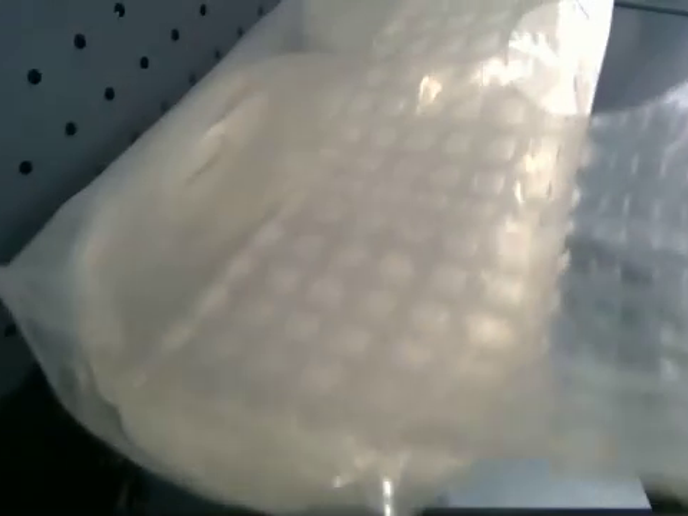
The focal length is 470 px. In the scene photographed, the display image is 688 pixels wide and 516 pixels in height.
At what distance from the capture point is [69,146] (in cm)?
22.7

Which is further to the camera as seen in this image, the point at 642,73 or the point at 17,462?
the point at 642,73

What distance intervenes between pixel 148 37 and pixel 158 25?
0.010 m

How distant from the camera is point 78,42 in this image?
0.735ft

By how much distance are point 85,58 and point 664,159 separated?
0.302 m

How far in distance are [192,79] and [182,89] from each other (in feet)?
0.033

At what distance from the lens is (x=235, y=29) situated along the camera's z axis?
0.310m

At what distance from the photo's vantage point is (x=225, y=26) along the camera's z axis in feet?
0.971

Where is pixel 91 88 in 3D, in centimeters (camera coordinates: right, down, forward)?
(-12.4, -8.3, 23.1)

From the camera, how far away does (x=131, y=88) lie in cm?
24.9

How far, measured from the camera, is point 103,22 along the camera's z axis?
22.9cm

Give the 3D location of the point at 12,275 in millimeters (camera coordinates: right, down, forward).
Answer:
(-148, 8, 207)

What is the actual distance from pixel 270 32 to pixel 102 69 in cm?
12.5

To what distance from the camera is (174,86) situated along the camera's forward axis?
274mm

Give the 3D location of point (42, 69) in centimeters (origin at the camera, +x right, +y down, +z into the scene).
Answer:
(-13.5, -8.4, 20.9)

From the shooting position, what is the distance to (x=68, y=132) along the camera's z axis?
23.0 centimetres

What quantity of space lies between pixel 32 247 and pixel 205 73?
14.6 cm

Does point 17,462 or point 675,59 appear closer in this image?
point 17,462

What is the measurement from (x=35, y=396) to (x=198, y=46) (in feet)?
0.690

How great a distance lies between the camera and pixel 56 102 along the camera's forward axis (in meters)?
0.217
